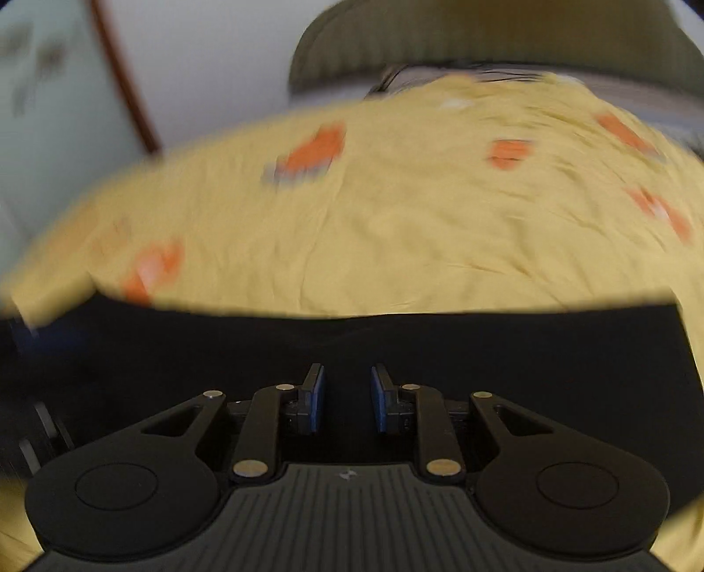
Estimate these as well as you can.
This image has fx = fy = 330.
Input: Between the surface at <506, 284> and the olive pillow at <484, 39>, how much farther out is the latter?
Output: Roughly 0.65 m.
Input: How far away from the viewer does the surface at <262, 283> sit?
Output: Roughly 0.24 m.
Input: Do you think the surface at <493, 48> or the bed at <396, 229> is closer to the camera?
Output: The bed at <396, 229>.
Input: I wonder if the surface at <430, 52> is further away from the camera than the surface at <228, 204>.
Output: Yes.
Input: how far away is the surface at <537, 100> from the camera in this shot
Output: Roughly 0.45 m.
Input: How far away does the surface at <546, 173> sit from the point where this was shot?
Output: Roughly 0.27 m.
